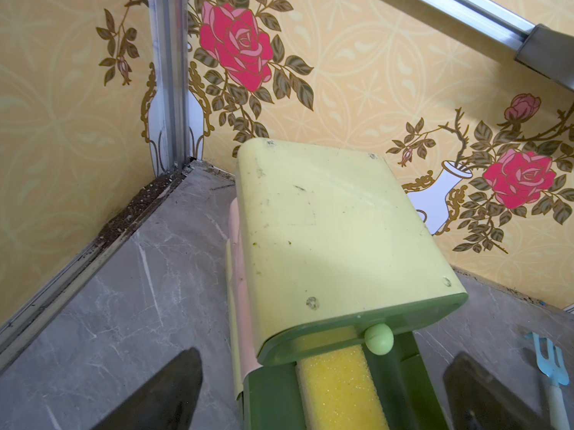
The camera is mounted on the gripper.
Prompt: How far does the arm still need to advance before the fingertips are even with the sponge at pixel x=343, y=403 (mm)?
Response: The sponge at pixel x=343, y=403 is 84 millimetres ahead.

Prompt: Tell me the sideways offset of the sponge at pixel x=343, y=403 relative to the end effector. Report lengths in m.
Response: 0.024 metres to the right, approximately.

